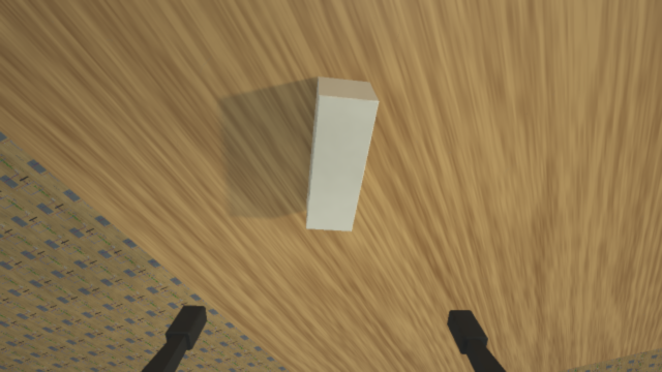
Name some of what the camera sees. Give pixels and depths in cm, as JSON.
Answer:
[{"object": "block", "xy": [338, 151], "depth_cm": 21.8}]

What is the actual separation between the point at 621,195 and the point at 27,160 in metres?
1.733

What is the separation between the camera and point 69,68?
0.718ft

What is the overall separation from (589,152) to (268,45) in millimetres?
290

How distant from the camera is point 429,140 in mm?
264

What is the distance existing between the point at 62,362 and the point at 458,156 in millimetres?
2888

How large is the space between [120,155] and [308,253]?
0.198m

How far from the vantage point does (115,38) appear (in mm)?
209

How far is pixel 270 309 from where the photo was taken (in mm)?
392

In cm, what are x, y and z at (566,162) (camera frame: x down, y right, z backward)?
(-2.1, 21.5, -28.3)

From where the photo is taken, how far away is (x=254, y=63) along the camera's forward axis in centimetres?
22.2

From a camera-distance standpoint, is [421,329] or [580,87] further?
[421,329]

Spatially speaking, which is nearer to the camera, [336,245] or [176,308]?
[336,245]

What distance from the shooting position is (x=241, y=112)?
24.2 cm

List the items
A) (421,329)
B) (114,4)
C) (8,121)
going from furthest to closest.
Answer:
(421,329) > (8,121) > (114,4)

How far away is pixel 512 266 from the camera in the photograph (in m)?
0.364

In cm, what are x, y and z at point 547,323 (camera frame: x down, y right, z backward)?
(19.7, 30.8, -44.0)

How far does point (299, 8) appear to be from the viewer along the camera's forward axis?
204 mm
